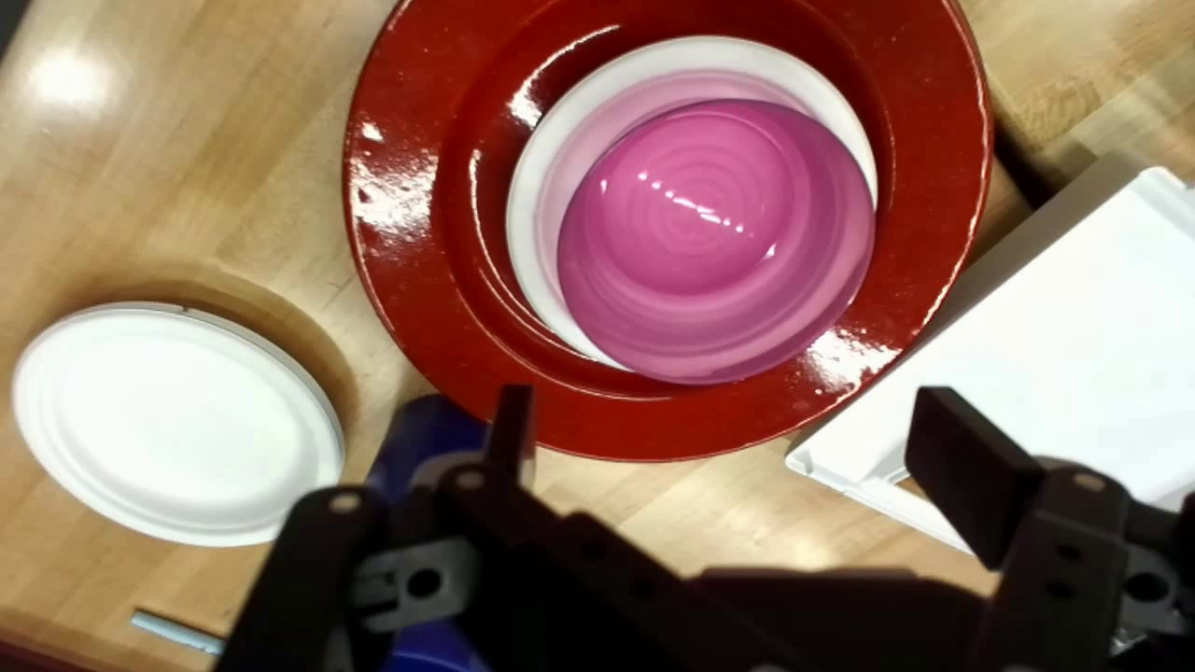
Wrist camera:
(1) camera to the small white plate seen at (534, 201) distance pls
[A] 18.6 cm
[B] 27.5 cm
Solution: [B]
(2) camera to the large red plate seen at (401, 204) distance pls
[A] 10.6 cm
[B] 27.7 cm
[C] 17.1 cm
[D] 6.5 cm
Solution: [B]
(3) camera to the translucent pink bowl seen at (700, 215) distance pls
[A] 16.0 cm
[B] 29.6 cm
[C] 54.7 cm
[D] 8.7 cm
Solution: [B]
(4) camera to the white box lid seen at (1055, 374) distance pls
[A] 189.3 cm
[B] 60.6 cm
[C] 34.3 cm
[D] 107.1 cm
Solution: [C]
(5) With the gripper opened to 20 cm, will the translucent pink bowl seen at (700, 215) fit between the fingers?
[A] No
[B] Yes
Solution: [B]
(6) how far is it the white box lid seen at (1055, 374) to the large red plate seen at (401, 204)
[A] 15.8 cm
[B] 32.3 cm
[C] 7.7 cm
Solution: [B]
